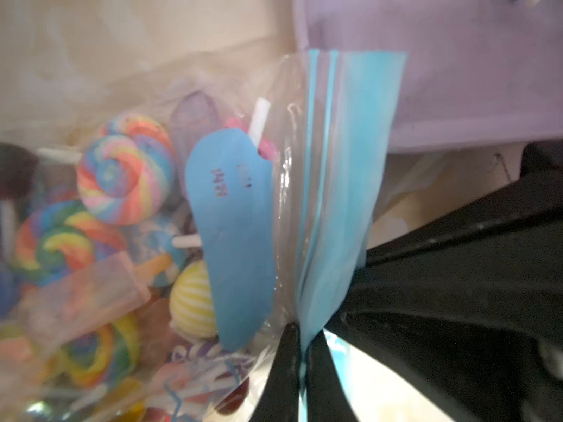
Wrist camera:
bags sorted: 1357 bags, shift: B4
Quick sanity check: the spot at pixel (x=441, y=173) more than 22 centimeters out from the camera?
No
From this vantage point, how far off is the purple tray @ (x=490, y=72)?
8 centimeters
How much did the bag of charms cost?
I can't tell its price from the photo.
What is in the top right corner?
It's part of a light purple tray or bin.
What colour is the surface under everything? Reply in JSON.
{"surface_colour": "cream"}
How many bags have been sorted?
1357 bags
